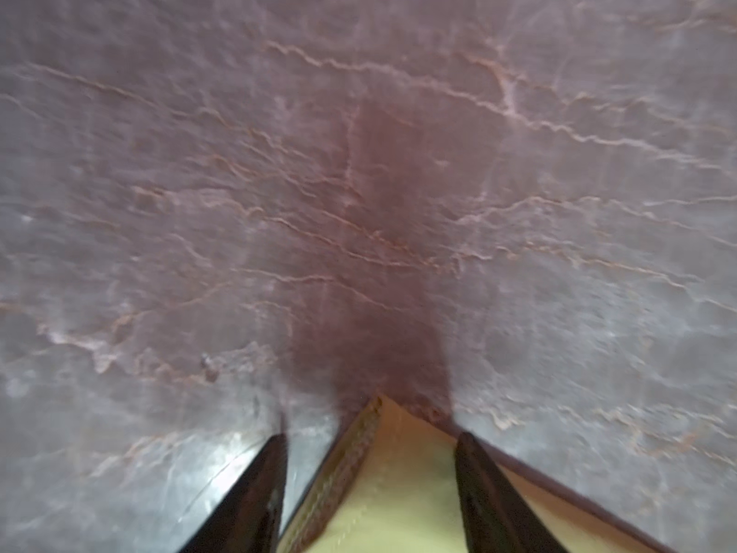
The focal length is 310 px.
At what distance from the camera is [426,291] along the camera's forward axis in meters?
0.096

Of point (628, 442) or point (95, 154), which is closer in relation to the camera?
point (95, 154)

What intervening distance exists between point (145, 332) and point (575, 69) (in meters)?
0.146

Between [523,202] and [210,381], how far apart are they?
0.357 ft

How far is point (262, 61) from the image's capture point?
85mm

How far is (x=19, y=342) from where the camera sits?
0.296 feet

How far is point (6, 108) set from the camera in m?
0.082

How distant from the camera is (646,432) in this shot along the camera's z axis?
0.109 metres

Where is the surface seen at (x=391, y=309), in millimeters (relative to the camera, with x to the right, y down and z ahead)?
(7, 10, 96)

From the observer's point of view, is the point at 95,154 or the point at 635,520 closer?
the point at 95,154

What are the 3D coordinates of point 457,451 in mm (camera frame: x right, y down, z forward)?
(27, 51, 96)

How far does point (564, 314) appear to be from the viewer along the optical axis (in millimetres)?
101

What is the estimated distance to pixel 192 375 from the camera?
95 mm

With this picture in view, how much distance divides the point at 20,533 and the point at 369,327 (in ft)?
0.409

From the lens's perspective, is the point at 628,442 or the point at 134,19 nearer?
the point at 134,19

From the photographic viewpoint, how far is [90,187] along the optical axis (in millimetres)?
86

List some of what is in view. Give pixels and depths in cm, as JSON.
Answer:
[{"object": "skirt", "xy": [401, 478], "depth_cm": 9.7}]

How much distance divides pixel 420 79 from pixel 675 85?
3.11 inches
